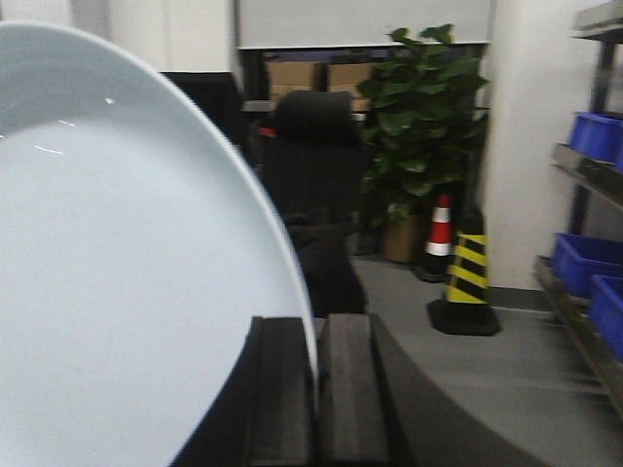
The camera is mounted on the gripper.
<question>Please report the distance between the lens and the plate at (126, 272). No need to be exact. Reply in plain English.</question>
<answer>The plate at (126, 272) has a depth from the camera of 0.15 m.</answer>
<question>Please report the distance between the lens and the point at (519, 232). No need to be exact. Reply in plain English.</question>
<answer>The point at (519, 232) has a depth from the camera of 2.47 m.</answer>
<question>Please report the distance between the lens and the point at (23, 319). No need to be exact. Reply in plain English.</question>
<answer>The point at (23, 319) has a depth from the camera of 0.16 m.</answer>
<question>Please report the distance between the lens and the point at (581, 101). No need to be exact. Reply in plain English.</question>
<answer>The point at (581, 101) has a depth from the camera of 2.30 m.</answer>
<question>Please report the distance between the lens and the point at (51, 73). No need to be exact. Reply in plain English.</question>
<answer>The point at (51, 73) has a depth from the camera of 0.15 m.</answer>
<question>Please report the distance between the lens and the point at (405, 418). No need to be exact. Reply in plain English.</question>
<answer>The point at (405, 418) has a depth from the camera of 0.08 m.</answer>
